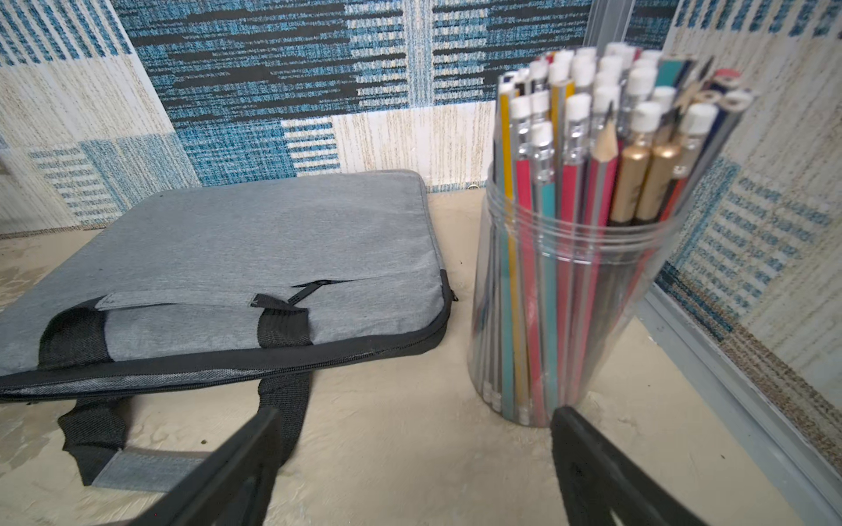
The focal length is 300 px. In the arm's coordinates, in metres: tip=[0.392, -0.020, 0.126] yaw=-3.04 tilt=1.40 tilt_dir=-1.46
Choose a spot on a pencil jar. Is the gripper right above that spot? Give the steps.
Pencil jar: pixel (569, 296)
Where the gripper would land: below the picture
Error right in the picture: about 0.068 m
Error up in the picture: about 0.051 m
Picture right, in the arm's axes = (cos(yaw), sin(yaw)) = (cos(-3.04), sin(-3.04)) = (-0.995, -0.101)
Picture up, in the arm's axes = (-sin(yaw), cos(yaw)) = (0.101, -0.995)
Move = error right * picture right + error up * picture up = 0.068 * (-0.995, -0.101) + 0.051 * (0.101, -0.995) = (-0.063, -0.058) m
Target = tip + move = (0.392, -0.020) + (-0.063, -0.058) = (0.329, -0.078) m
Length of the move = sqrt((-0.063)^2 + (-0.058)^2) = 0.086 m
Lined up (within 0.02 m)? 0.086 >= 0.02, so no
